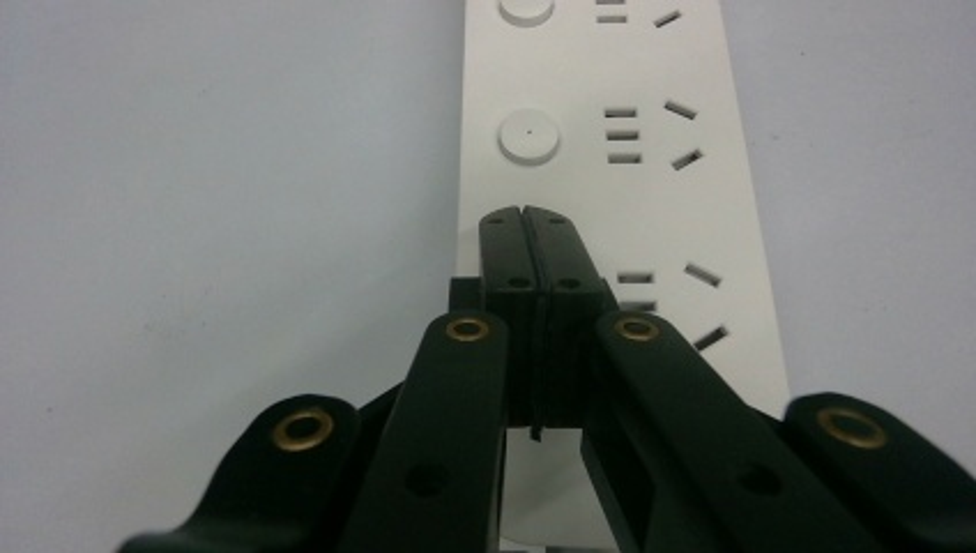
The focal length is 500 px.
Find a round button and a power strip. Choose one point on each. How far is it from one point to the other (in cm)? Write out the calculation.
Round button: pixel (530, 132), depth ≈ 12.4 cm
Power strip: pixel (601, 132), depth ≈ 12.4 cm
Difference in the image plane ≈ 1.8 cm
Depth difference = 12.4 - 12.4 = 0.0 cm
Straight-line distance = √(difference in the image plane² + depth difference²) = √(1.8² + 0.0²) = 1.8 cm
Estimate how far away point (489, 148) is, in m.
0.13
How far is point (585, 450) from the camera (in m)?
0.09
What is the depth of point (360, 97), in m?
0.17
